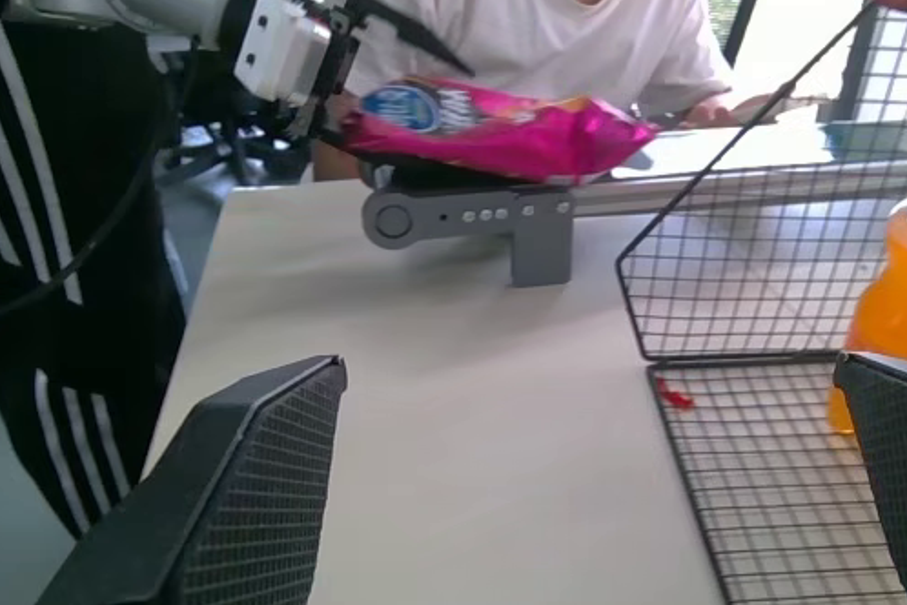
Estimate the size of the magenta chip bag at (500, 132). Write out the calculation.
Real size ≈ 18.1 cm
Opposite edges: (351, 114), (639, 149)
Apparent size = sqrt((639 - 351)^2 + (149 - 114)^2) = 290 px
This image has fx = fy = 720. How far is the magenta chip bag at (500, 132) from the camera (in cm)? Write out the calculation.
Distance = focal length * real size / apparent size = 720 * 18.1 / 290 = 44.9 cm
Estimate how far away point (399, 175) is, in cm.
46.7
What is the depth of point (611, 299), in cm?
48.6
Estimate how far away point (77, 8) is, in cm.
39.0
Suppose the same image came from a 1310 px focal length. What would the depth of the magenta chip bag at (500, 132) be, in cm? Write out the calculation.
Distance = focal length * real size / apparent size = 1310 * 18.1 / 290 = 81.8 cm
